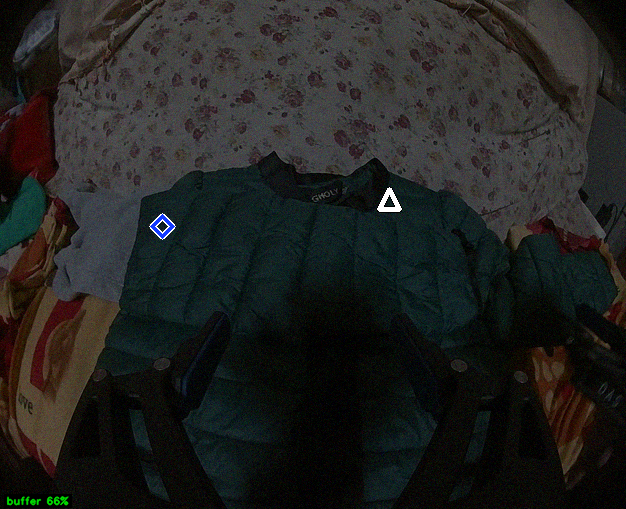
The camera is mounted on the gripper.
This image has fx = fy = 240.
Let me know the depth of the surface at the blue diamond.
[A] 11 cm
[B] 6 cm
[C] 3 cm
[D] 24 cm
D
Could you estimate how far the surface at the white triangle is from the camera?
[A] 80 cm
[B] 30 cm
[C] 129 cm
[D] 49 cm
B
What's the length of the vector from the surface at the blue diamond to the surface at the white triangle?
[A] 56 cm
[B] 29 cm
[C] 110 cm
B
